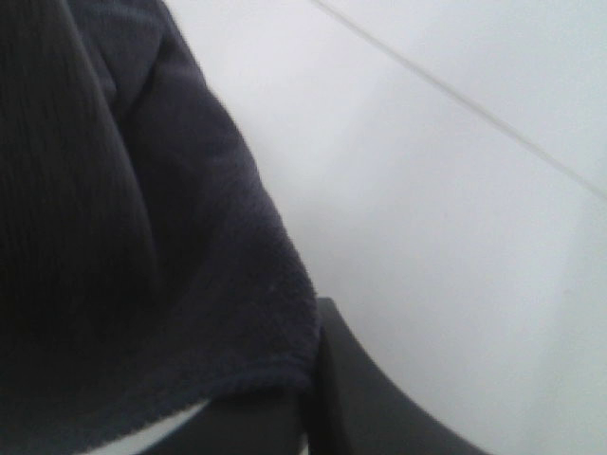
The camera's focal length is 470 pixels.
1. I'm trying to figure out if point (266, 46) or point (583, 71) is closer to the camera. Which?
point (266, 46)
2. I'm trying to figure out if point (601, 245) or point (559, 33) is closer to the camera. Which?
point (601, 245)
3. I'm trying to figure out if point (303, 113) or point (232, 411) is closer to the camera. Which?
point (232, 411)
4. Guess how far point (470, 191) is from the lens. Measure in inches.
approximately 11.9 inches
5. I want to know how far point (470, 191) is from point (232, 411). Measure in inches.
approximately 10.4 inches
